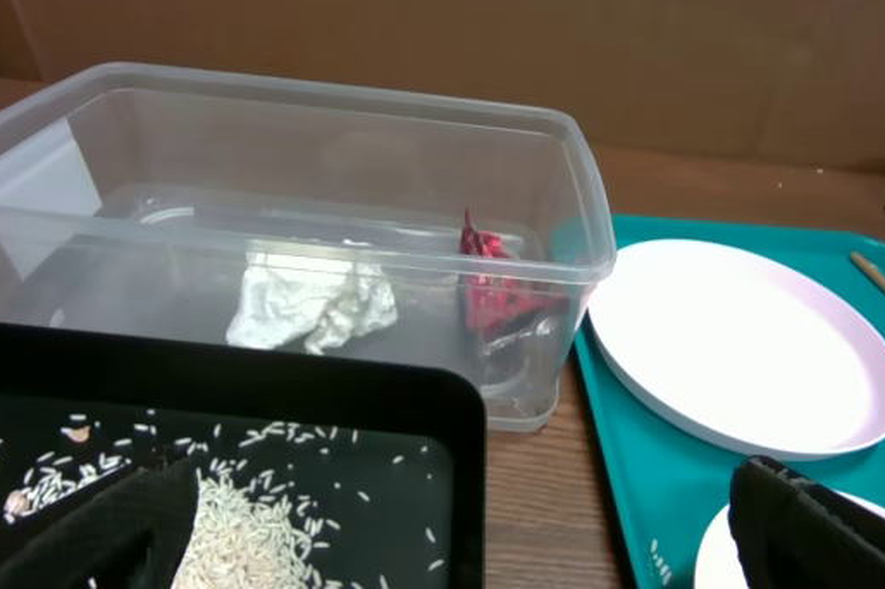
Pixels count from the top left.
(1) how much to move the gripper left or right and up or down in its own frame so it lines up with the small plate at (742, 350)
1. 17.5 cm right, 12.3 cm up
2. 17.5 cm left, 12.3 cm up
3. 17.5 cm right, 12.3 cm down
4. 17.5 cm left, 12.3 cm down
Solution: 3
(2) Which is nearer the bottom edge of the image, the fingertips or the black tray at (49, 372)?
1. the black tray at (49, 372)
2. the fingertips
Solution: 2
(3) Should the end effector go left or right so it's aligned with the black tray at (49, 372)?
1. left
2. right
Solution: 1
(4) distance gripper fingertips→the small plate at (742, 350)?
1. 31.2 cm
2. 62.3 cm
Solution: 1
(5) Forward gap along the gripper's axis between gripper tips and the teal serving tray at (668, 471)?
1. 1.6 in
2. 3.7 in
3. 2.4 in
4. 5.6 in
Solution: 4
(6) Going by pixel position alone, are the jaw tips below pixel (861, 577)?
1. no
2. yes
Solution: 1
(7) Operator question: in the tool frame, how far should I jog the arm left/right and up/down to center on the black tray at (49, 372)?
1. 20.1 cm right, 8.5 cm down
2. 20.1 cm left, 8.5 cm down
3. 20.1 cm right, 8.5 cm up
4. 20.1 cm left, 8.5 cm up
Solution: 2
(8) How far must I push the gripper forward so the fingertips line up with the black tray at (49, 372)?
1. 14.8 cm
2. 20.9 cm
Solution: 1
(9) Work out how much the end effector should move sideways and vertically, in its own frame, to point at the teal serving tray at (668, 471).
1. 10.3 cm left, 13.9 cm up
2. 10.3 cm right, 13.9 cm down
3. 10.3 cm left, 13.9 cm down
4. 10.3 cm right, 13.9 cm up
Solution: 2
